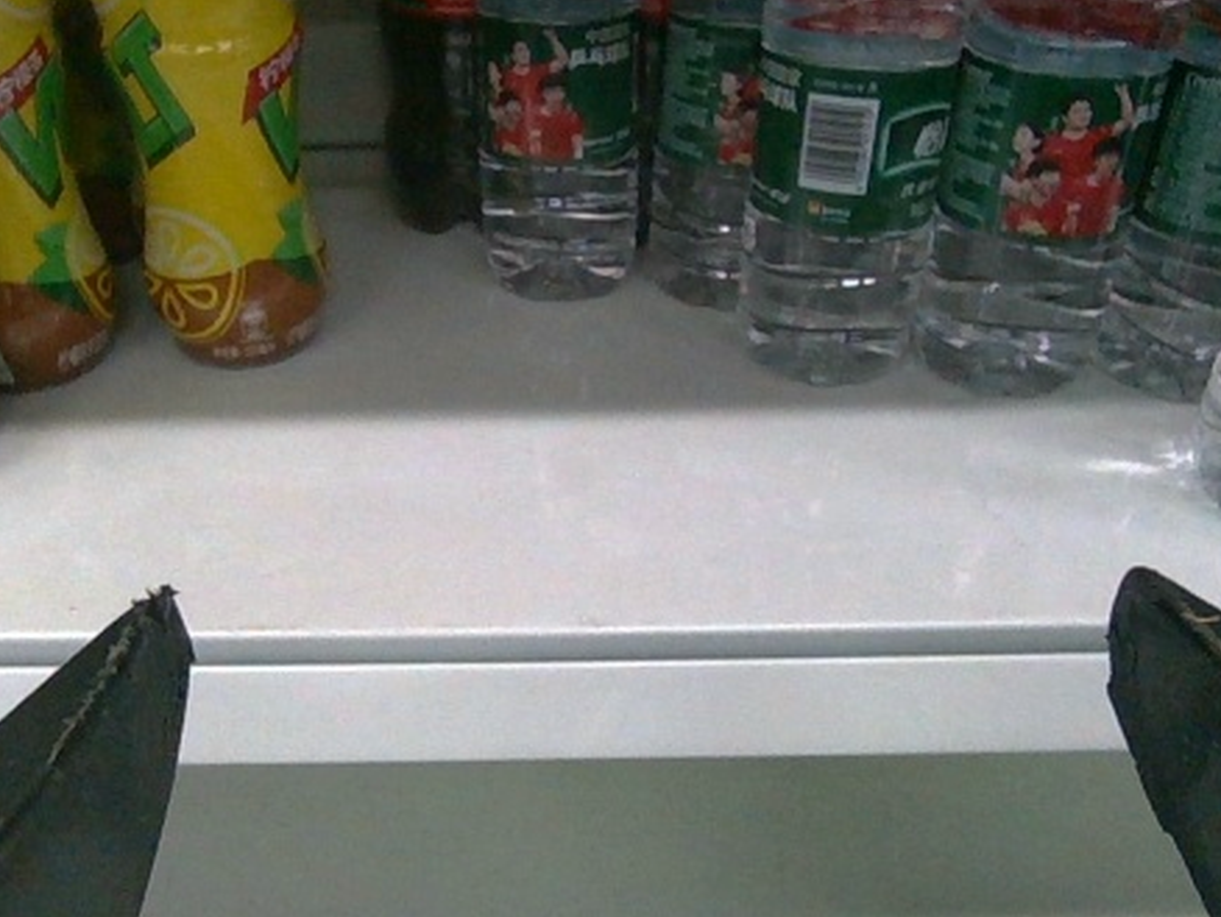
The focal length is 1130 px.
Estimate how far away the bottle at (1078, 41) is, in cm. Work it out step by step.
Real size: about 5.8 cm
Endpoints: (972, 19), (1168, 61)
Apparent size = sqrt((1168 - 972)^2 + (61 - 19)^2) = 200 px
Distance = focal length * real size / apparent size = 1130 * 5.8 / 200 = 32.8 cm
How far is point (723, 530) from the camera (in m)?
0.34
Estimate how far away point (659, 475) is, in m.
0.36
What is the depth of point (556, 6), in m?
0.40
